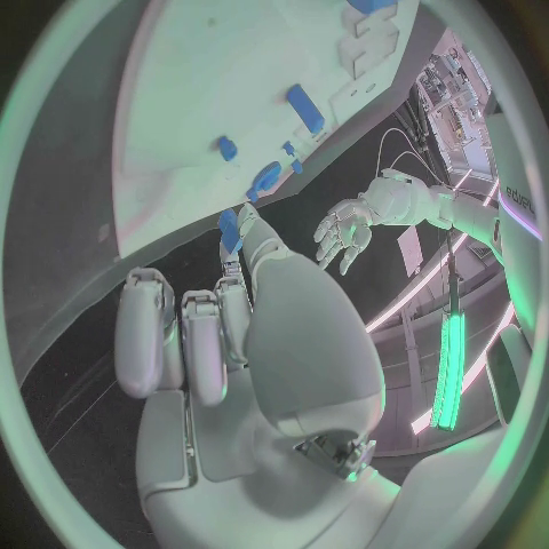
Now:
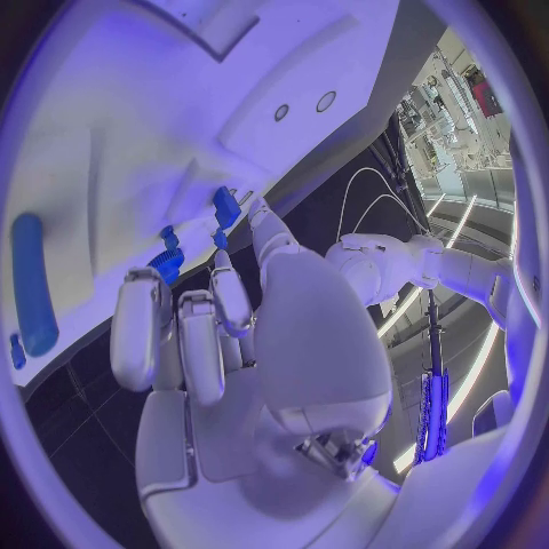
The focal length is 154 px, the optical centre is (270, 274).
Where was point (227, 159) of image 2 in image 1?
[326, 108]
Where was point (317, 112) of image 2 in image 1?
[365, 91]
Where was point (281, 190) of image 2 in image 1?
[332, 140]
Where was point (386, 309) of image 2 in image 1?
[410, 267]
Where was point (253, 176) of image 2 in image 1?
[328, 122]
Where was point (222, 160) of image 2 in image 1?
[324, 108]
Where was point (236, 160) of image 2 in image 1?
[327, 110]
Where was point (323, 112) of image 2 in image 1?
[367, 91]
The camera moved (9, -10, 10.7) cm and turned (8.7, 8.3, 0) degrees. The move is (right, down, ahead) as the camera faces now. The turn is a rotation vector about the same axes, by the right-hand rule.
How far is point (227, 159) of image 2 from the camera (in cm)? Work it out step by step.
In image 1: (326, 108)
Lens distortion: too large to triangulate
Depth ≈ 10.5 cm
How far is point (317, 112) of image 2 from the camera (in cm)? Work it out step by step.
In image 1: (365, 91)
Lens distortion: too large to triangulate
Depth ≈ 10.9 cm
